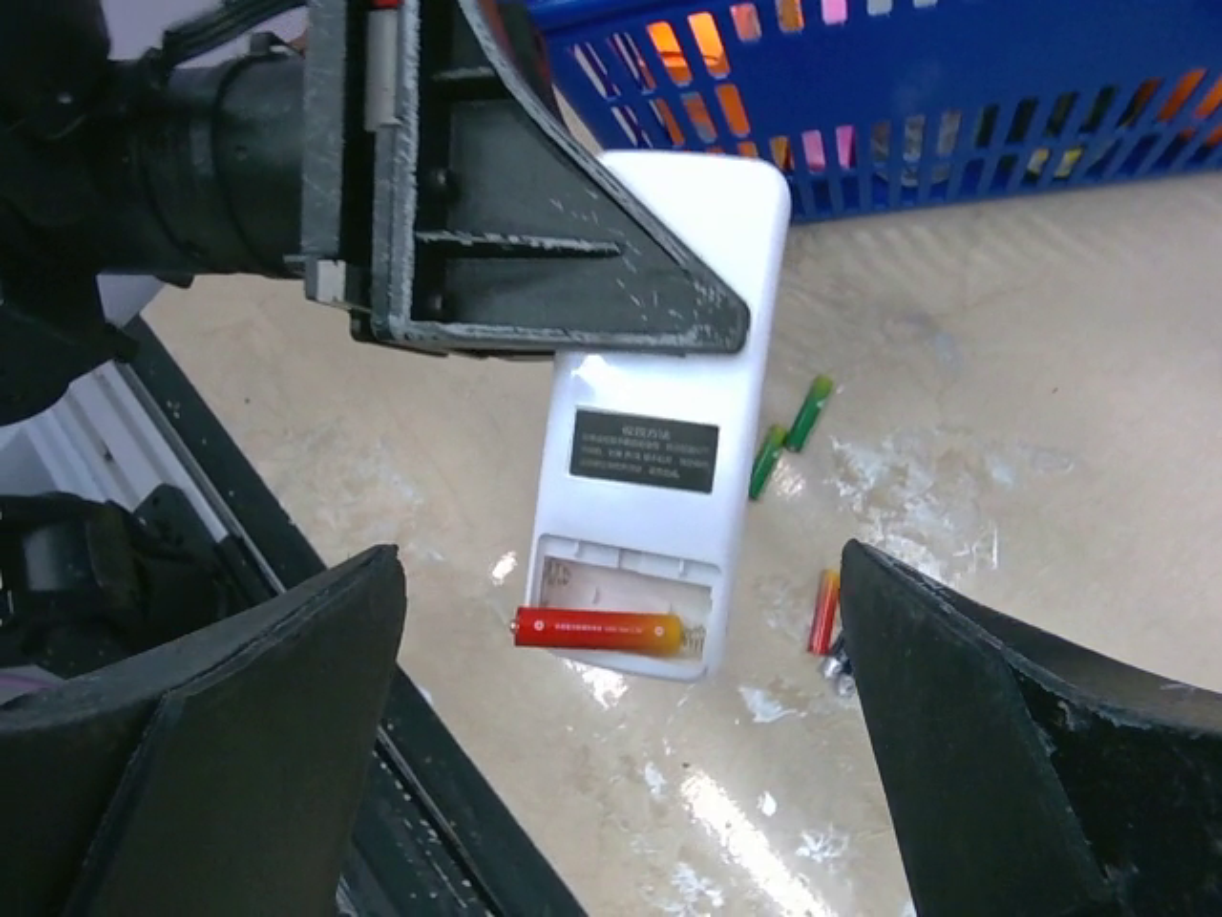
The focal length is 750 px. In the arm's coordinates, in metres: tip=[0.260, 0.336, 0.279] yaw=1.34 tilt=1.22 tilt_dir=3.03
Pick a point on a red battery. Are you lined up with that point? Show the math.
Red battery: at (823, 612)
Where the gripper would land if lowered straight down: (680, 599)
Error right in the image ≈ 0.027 m
Error up in the image ≈ 0.023 m
Image right, in the arm's axes = (cos(yaw), sin(yaw)) = (cos(1.34), sin(1.34)) = (0.229, 0.973)
Image up, in the arm's axes = (-sin(yaw), cos(yaw)) = (-0.973, 0.229)
Move = error right * image right + error up * image up = 0.027 * (0.229, 0.973) + 0.023 * (-0.973, 0.229) = (-0.016, 0.032) m
Goal = tip + move = (0.260, 0.336) + (-0.016, 0.032) = (0.244, 0.368) m
Length of the move = sqrt((-0.016)^2 + 0.032^2) = 0.036 m
Lined up (within 0.02 m)? 0.036 >= 0.02, so no
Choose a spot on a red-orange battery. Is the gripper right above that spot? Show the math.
Red-orange battery: at (602, 629)
Where the gripper would land if lowered straight down: (680, 599)
Error right in the image ≈ -0.019 m
Error up in the image ≈ -0.007 m
Image right, in the arm's axes = (cos(yaw), sin(yaw)) = (cos(1.34), sin(1.34)) = (0.229, 0.973)
Image up, in the arm's axes = (-sin(yaw), cos(yaw)) = (-0.973, 0.229)
Move = error right * image right + error up * image up = -0.019 * (0.229, 0.973) + (-0.007) * (-0.973, 0.229) = (0.002, -0.020) m
Goal = tip + move = (0.260, 0.336) + (0.002, -0.020) = (0.262, 0.316) m
Length of the move = sqrt(0.002^2 + (-0.020)^2) = 0.02010 m
Lined up (within 0.02 m)? 0.02010 >= 0.02, so no
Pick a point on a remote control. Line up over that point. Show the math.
Remote control: at (642, 501)
Where the gripper would land if lowered straight down: (680, 599)
Error right in the image ≈ -0.005 m
Error up in the image ≈ 0.023 m
Image right, in the arm's axes = (cos(yaw), sin(yaw)) = (cos(1.34), sin(1.34)) = (0.229, 0.973)
Image up, in the arm's axes = (-sin(yaw), cos(yaw)) = (-0.973, 0.229)
Move = error right * image right + error up * image up = -0.005 * (0.229, 0.973) + 0.023 * (-0.973, 0.229) = (-0.024, 0.000) m
Goal = tip + move = (0.260, 0.336) + (-0.024, 0.000) = (0.236, 0.336) m
Length of the move = sqrt((-0.024)^2 + 0.000^2) = 0.024 m
Lined up before moving (within 0.02 m)? 0.024 >= 0.02, so no
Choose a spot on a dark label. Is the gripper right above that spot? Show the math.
Dark label: at (648, 453)
Where the gripper would land if lowered straight down: (680, 599)
Error right in the image ≈ -0.003 m
Error up in the image ≈ 0.033 m
Image right, in the arm's axes = (cos(yaw), sin(yaw)) = (cos(1.34), sin(1.34)) = (0.229, 0.973)
Image up, in the arm's axes = (-sin(yaw), cos(yaw)) = (-0.973, 0.229)
Move = error right * image right + error up * image up = -0.003 * (0.229, 0.973) + 0.033 * (-0.973, 0.229) = (-0.033, 0.005) m
Goal = tip + move = (0.260, 0.336) + (-0.033, 0.005) = (0.227, 0.341) m
Length of the move = sqrt((-0.033)^2 + 0.005^2) = 0.033 m
Lined up (within 0.02 m)? 0.033 >= 0.02, so no
